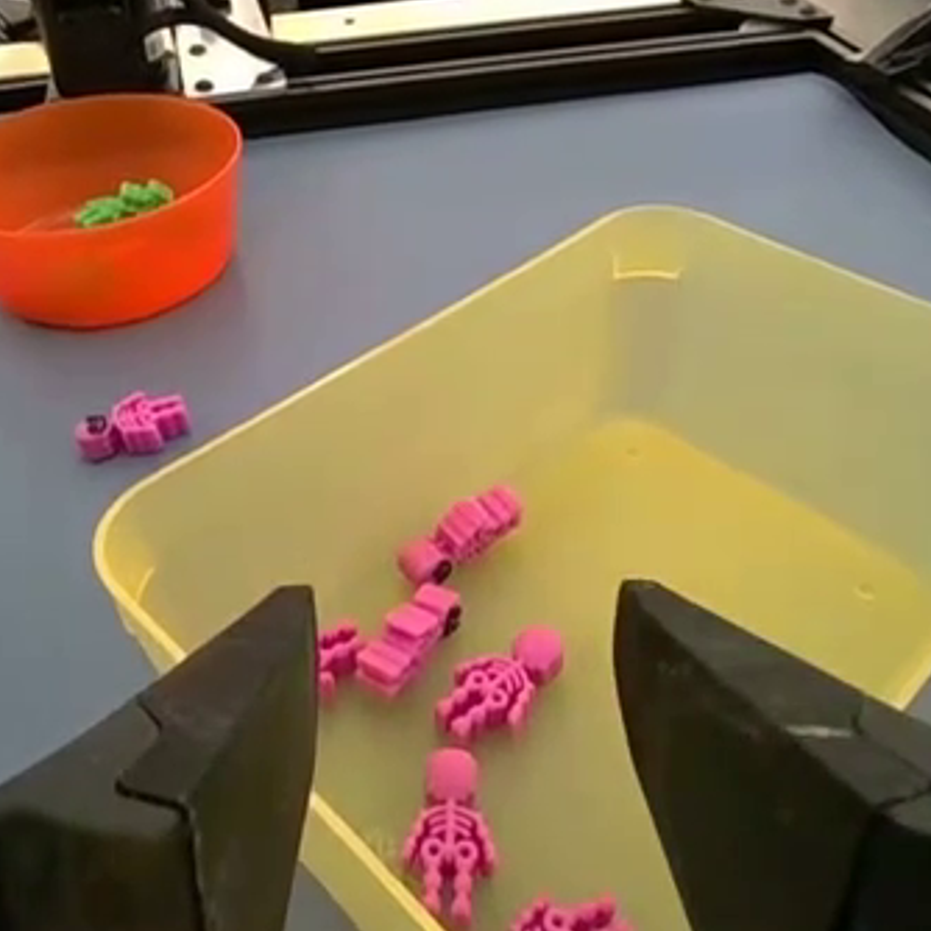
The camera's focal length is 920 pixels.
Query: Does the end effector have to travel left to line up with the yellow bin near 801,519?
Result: no
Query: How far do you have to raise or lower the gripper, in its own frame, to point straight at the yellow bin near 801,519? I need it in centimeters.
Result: Move 4 centimeters down.
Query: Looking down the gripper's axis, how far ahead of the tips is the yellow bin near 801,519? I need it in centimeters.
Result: Roughly 14 centimeters ahead of the tips.
